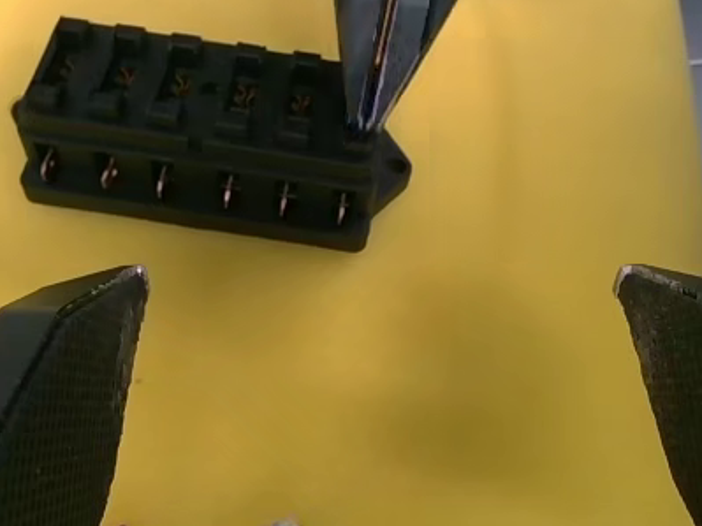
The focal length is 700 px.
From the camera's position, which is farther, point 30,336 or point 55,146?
point 55,146

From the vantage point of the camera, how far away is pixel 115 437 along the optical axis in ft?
0.284

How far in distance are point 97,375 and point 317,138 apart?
100mm

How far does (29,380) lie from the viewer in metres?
0.063

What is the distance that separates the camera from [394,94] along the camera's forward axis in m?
0.157

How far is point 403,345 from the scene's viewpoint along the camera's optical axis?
175 millimetres

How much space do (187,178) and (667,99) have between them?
16.5cm

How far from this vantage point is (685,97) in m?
0.237

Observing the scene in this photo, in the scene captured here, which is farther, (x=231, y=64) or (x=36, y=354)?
(x=231, y=64)

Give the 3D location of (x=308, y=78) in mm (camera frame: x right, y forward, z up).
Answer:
(-12, 174, 48)

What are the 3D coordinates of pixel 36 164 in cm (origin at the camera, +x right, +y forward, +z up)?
(-8.5, 17.6, 2.7)

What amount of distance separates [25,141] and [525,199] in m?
0.140

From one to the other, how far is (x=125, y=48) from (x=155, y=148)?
0.029 m

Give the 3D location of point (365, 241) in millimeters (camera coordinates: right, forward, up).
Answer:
(3, 185, 6)

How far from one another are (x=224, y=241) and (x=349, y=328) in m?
0.042

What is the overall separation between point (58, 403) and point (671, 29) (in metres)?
0.257

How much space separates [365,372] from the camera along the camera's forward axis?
6.73 inches

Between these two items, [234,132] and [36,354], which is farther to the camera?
[234,132]

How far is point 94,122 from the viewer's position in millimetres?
165

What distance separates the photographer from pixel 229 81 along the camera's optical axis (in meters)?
0.173

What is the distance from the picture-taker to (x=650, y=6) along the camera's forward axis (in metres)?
0.257
